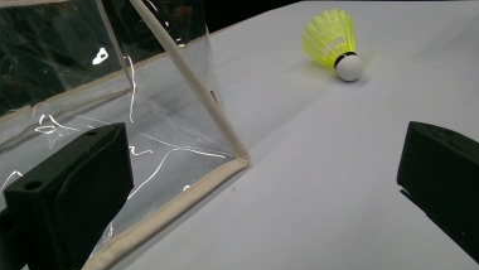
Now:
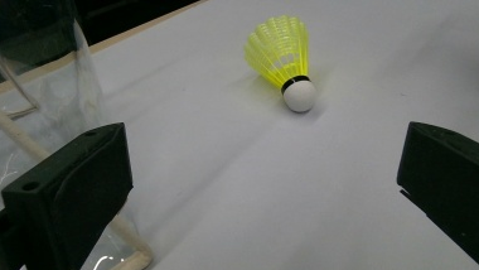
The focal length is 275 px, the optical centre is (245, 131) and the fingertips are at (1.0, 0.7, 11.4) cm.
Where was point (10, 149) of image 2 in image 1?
[123, 112]
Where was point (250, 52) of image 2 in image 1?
[307, 39]
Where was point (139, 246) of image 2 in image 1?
[240, 153]
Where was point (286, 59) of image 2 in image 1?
[338, 41]
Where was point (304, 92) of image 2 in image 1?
[353, 63]
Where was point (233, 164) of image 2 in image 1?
[299, 114]
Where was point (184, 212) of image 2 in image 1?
[266, 140]
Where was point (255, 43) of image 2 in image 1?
[311, 31]
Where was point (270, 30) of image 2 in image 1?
[324, 20]
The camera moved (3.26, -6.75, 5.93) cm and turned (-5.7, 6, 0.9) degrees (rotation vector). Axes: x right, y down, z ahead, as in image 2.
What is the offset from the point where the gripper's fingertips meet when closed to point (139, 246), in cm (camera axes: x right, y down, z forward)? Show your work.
In image 1: (240, 153)
Lens distortion: small
With the camera's turn undone = (240, 153) rotated by (5.7, -6, -0.9) degrees = (211, 126)
Shift in y = 126 - 246 = -120 px
Pixels from centre = 126 - 131 = -5 px
Depth = (focal length · move down - pixels from centre · move ahead) / shift = (275 · (-6.75) - (-5) · 5.93) / (-120) = (-1856.25 - (-29.65)) / (-120) = -1826.6 / (-120) = 15.2 cm
Right of the camera = (x - centre x) · depth / focal length = (139 - 245) · 15.2 / 275 = -5.9 cm
Down from the camera = (y - centre y) · depth / focal length = (246 - 131) · 15.2 / 275 = 6.4 cm
From the fingertips = (right, down, depth) - fingertips = (-5.9, 6.4, 15.2) - (1.0, 0.7, 11.4) = (-6.9, 5.7, 3.8) cm
Between the fingers? no
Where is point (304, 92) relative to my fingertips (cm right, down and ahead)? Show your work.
In image 1: (353, 63)
Lens distortion: small
With the camera's turn undone = (353, 63) rotated by (5.7, -6, -0.9) degrees = (322, 35)
Shift in y = 35 - 92 = -57 px
Pixels from centre = 35 - 131 = -96 px
Depth = (focal length · move down - pixels from centre · move ahead) / shift = (275 · (-6.75) - (-96) · 5.93) / (-57) = (-1856.25 - (-569.28)) / (-57) = -1286.97 / (-57) = 22.6 cm
Right of the camera = (x - centre x) · depth / focal length = (304 - 245) · 22.6 / 275 = 4.8 cm
Down from the camera = (y - centre y) · depth / focal length = (92 - 131) · 22.6 / 275 = -3.2 cm
From the fingertips = (right, down, depth) - fingertips = (4.8, -3.2, 22.6) - (1.0, 0.7, 11.4) = (3.8, -3.9, 11.2) cm
Between the fingers? no
